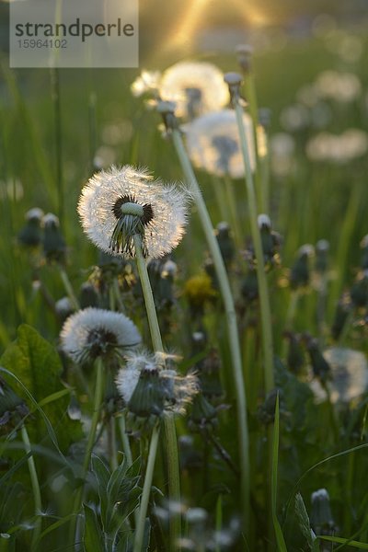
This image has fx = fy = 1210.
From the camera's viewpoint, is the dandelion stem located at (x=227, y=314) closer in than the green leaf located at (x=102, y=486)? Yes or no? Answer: No
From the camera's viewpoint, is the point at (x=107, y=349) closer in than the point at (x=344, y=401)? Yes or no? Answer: Yes
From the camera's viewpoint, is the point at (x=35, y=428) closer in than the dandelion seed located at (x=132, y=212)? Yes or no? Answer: No
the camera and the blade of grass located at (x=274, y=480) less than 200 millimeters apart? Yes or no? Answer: No
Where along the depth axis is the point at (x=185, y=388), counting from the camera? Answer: Around 489 millimeters
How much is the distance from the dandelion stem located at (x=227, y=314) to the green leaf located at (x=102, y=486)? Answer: Around 132 millimeters
